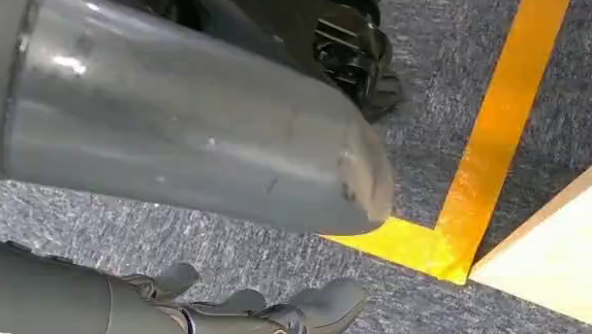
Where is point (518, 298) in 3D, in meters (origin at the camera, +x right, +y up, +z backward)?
(0.290, -0.174, -0.616)

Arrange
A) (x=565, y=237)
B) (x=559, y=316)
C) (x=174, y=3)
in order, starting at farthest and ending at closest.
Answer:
1. (x=559, y=316)
2. (x=565, y=237)
3. (x=174, y=3)

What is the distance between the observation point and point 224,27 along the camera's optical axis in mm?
214

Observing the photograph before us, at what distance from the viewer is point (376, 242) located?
2.223ft

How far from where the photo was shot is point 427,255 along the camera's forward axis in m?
0.66

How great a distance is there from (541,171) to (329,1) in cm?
52.4

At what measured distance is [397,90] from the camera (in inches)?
29.56

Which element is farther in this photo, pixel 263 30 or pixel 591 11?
pixel 591 11

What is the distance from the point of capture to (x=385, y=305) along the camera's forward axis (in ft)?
2.12

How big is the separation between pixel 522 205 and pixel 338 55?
47.8cm

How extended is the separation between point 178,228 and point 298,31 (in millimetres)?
581

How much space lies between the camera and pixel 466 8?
0.79 metres

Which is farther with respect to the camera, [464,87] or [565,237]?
[464,87]

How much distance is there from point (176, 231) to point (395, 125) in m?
0.41

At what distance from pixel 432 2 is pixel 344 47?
598mm

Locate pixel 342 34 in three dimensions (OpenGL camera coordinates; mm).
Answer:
(27, 81, -279)

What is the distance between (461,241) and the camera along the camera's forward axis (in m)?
0.65

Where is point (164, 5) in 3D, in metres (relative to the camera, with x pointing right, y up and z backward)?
(-0.056, 0.069, -0.186)

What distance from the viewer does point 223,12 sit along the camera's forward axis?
0.21 meters

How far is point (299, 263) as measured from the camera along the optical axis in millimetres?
694

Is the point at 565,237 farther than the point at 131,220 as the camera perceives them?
No

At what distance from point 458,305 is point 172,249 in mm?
448

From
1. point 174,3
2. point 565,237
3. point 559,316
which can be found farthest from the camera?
point 559,316
